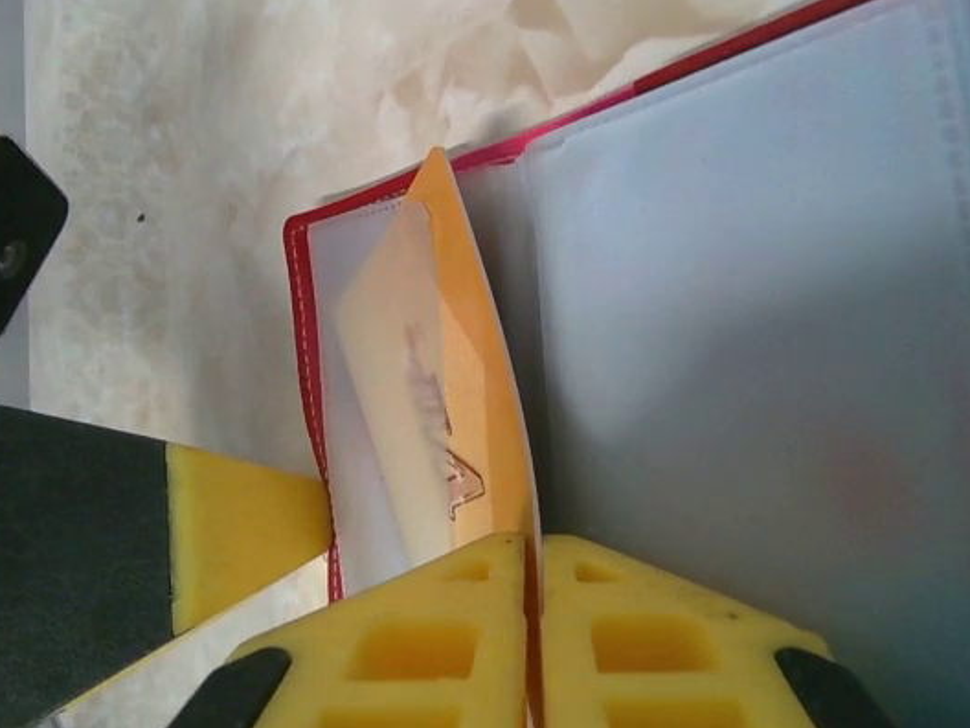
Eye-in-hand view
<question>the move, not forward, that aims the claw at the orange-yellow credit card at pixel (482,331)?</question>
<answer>0.008m to the left, 0.021m up.</answer>
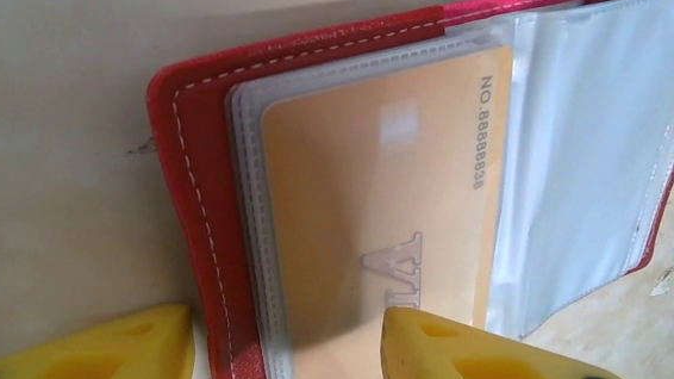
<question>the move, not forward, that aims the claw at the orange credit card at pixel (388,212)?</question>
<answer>0.019m to the right, 0.022m up.</answer>
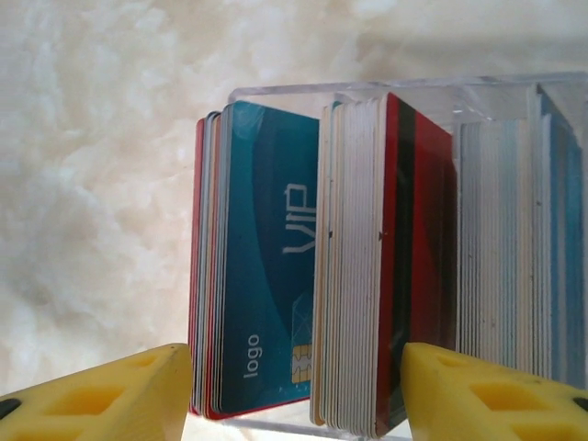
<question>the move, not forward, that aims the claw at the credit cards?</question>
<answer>0.008m to the left, 0.020m up.</answer>
